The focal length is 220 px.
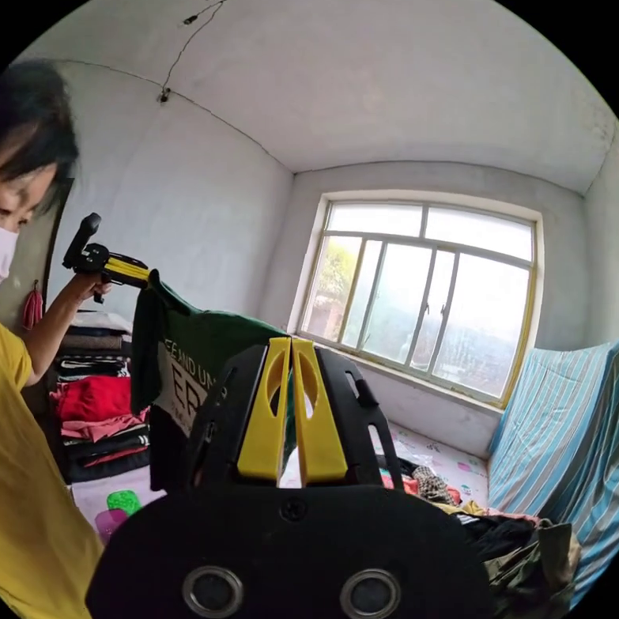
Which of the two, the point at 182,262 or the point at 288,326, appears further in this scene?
the point at 288,326

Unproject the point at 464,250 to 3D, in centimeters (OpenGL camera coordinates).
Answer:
(191.5, 76.8, -237.1)

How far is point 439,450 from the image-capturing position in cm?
176.2

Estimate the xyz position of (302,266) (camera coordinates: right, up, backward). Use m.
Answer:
(-0.100, 0.663, -3.363)

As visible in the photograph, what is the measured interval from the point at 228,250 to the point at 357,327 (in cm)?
212.3

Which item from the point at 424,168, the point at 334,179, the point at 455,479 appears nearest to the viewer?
the point at 455,479

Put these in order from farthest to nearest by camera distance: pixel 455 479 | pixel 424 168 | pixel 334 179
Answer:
pixel 334 179
pixel 424 168
pixel 455 479

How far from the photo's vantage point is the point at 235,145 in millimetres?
2582

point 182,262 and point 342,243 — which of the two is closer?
point 182,262

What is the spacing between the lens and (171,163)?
200.5cm

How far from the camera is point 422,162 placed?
2414mm

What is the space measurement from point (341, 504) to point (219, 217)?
10.661 ft

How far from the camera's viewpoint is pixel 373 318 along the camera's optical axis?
2.918m

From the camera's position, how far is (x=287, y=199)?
3.650 metres

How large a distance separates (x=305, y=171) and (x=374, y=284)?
90.10 inches

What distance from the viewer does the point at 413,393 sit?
2224 millimetres

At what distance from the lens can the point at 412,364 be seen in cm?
253.5

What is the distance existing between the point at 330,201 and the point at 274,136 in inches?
52.58

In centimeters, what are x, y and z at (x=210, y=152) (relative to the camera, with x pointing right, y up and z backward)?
(-120.9, 209.0, -234.5)

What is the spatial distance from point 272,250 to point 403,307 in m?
2.267

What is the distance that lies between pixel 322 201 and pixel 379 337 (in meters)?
2.237

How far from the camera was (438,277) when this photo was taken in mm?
2523

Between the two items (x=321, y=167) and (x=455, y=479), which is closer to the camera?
(x=455, y=479)
